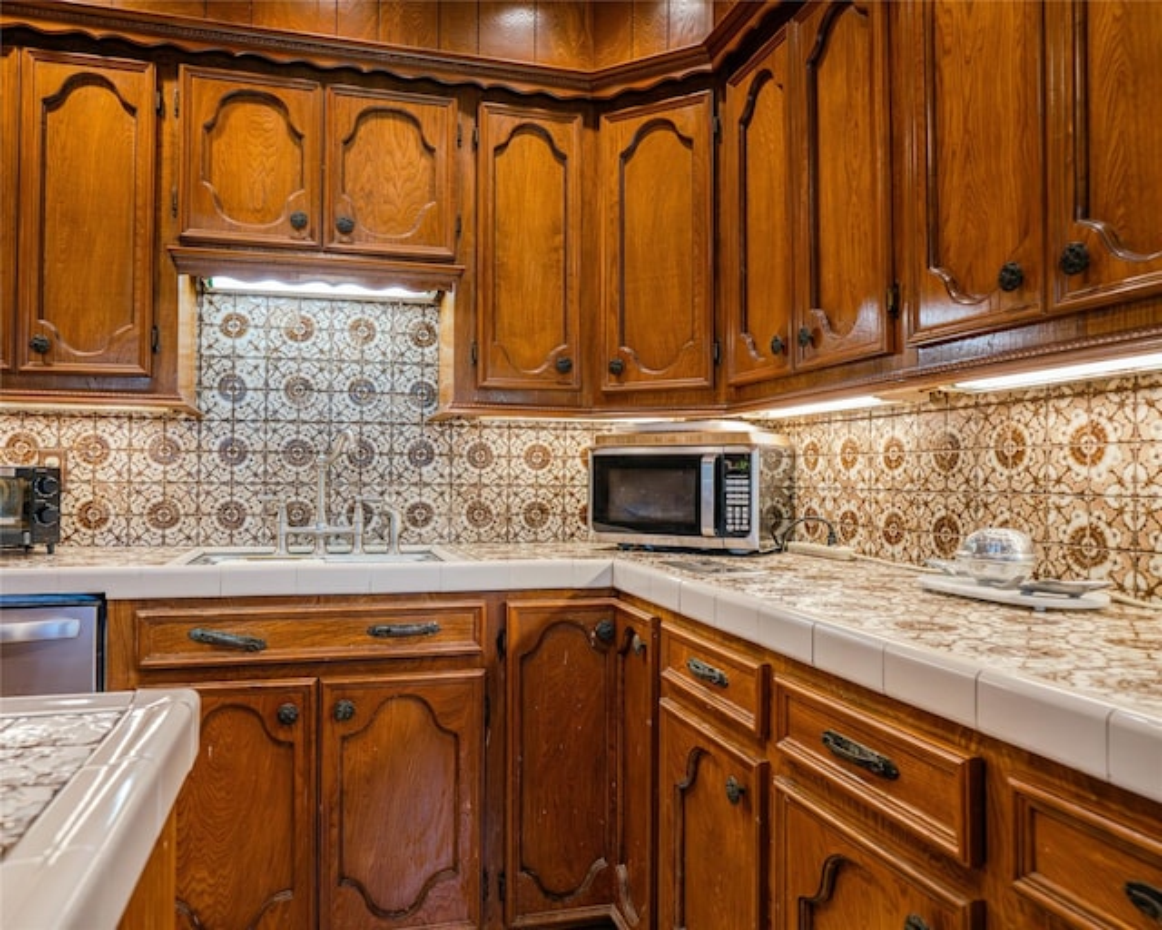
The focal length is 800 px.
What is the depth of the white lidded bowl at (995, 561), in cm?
139.2
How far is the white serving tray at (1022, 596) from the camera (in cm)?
131.5
